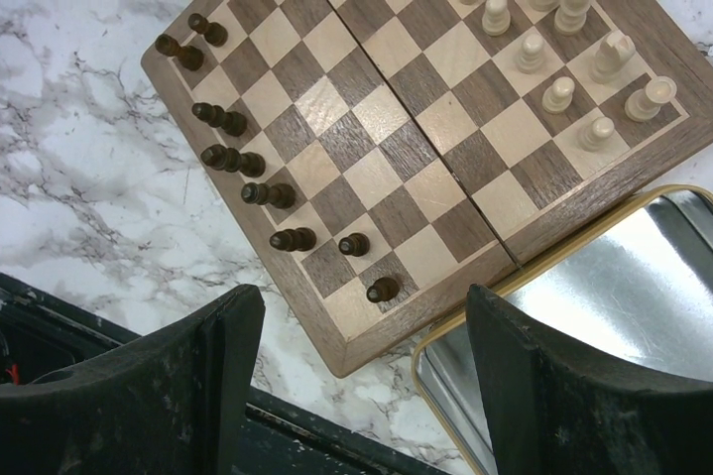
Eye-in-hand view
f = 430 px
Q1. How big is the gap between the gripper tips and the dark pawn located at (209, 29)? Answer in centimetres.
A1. 24.7cm.

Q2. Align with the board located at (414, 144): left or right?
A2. Right.

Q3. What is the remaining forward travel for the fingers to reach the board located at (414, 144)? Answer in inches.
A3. 5.6in.

